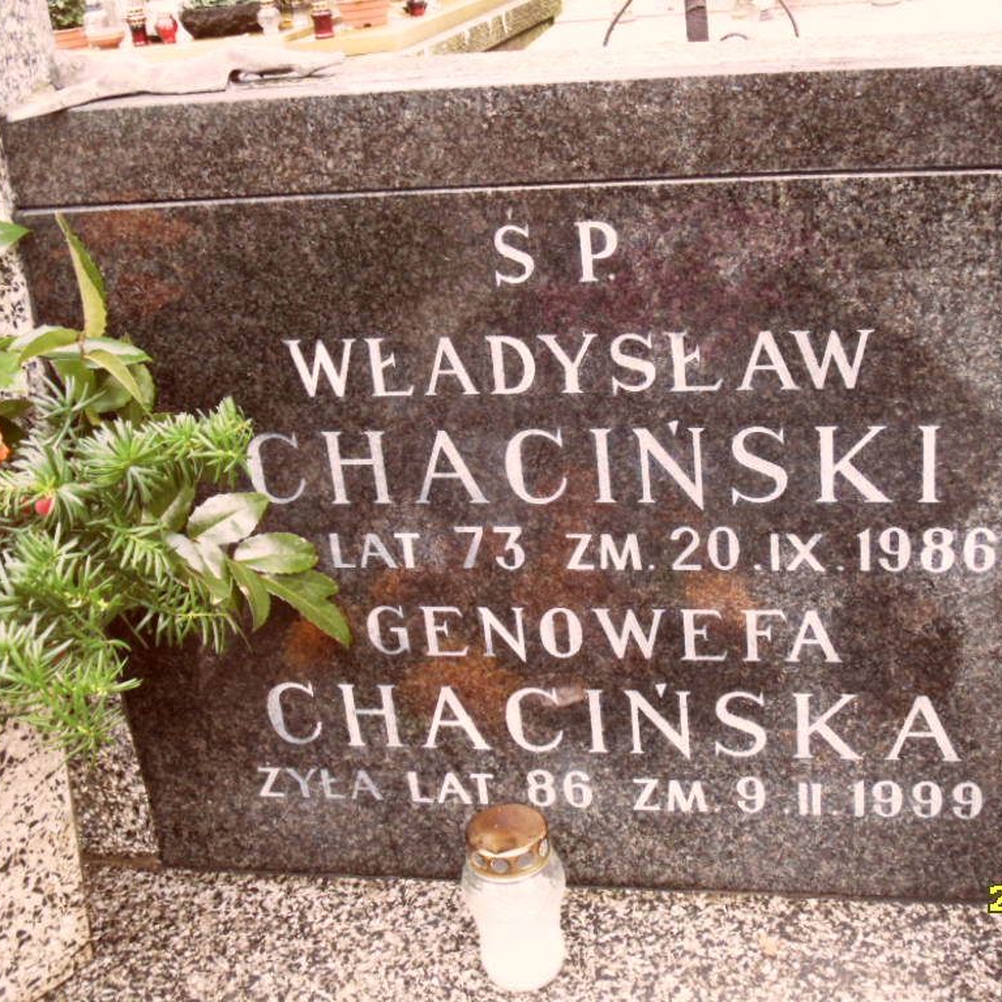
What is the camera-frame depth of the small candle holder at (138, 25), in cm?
537.5
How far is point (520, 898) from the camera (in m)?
1.04
